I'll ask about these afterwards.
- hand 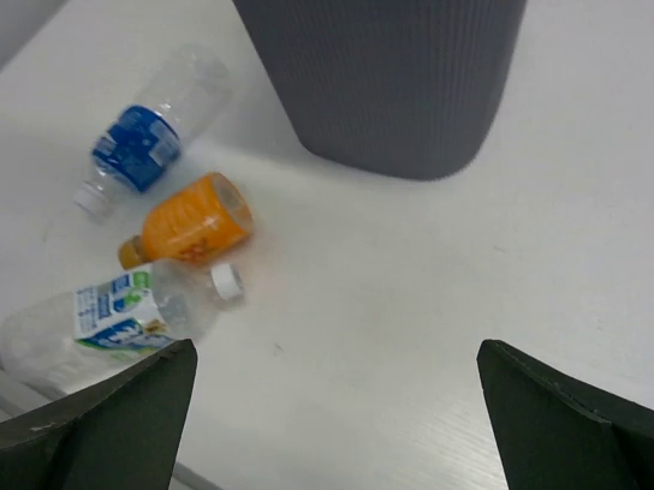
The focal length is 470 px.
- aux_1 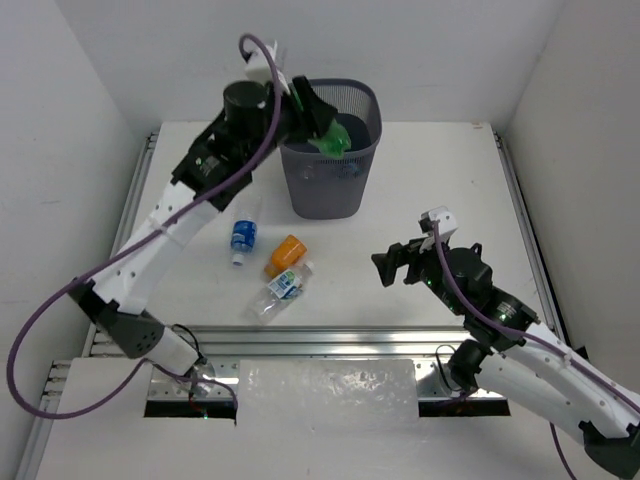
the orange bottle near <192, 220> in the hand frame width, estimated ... 6.3 cm
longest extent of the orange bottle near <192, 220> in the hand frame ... 12.0 cm
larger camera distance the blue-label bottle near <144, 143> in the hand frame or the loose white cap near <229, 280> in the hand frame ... The blue-label bottle
